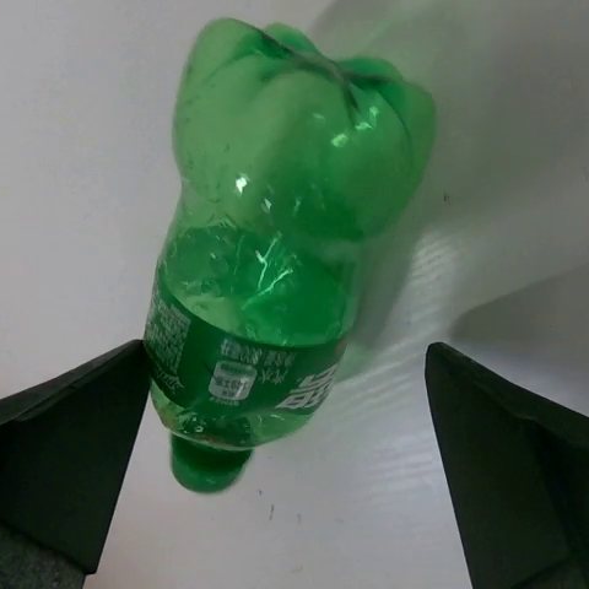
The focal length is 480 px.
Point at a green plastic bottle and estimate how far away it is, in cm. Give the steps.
Location: (270, 246)
Endpoints: (190, 440), (326, 56)
Span in the image = sqrt((326 - 190)**2 + (440 - 56)**2) = 407 px
True span ~ 10.4 cm
Depth = focal length * true span / span in the image = 480 * 10.4 / 407 = 12.3 cm
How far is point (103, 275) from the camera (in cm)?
22.7
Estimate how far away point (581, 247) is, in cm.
13.1
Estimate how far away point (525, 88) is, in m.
0.126
